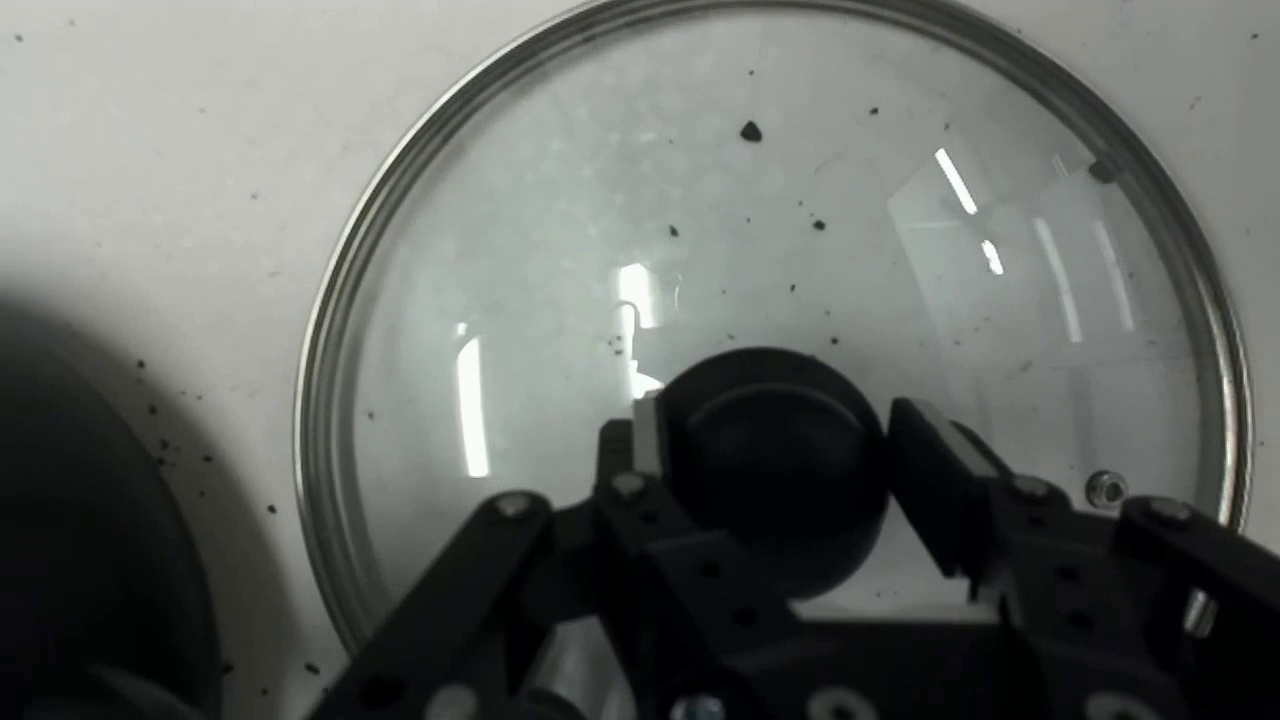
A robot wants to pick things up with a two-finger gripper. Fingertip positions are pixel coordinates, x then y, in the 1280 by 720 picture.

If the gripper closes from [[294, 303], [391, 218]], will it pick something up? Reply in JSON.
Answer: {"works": false, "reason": "slips"}

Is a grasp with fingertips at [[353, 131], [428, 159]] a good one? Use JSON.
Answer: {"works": false, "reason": "slips"}

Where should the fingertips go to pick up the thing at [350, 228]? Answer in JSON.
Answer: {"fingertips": [[291, 202], [410, 279]]}

